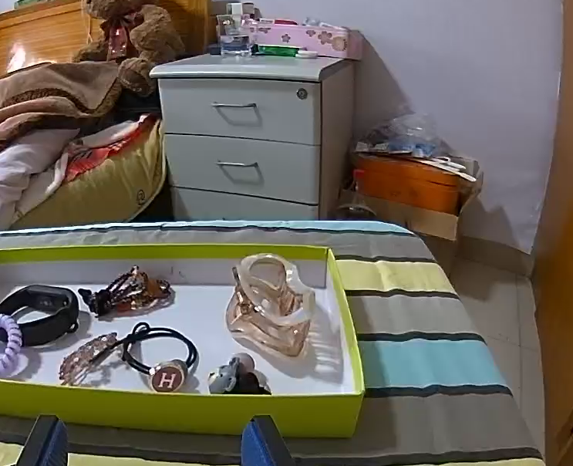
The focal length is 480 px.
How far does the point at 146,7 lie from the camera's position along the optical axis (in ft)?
3.848

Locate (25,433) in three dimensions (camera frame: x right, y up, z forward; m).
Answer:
(-0.138, -0.108, 0.211)

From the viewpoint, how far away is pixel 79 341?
282mm

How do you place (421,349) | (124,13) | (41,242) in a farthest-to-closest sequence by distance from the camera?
1. (124,13)
2. (41,242)
3. (421,349)

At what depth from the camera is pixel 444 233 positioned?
1164 mm

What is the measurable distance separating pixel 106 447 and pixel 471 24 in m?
1.377

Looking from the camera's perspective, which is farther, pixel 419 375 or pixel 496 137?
pixel 496 137

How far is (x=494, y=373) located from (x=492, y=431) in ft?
0.166

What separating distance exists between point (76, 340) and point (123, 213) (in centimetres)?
79.8

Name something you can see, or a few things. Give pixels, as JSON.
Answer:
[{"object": "hair tie charm", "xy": [168, 379]}]

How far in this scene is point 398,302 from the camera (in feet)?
1.136

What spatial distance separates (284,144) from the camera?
3.386 feet

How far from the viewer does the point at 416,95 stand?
52.27 inches

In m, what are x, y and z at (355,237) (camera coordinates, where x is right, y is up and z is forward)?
(0.064, -0.003, 0.438)

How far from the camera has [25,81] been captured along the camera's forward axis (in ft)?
3.503

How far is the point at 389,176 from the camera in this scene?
1214 mm

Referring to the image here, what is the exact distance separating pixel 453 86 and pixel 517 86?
0.195 m
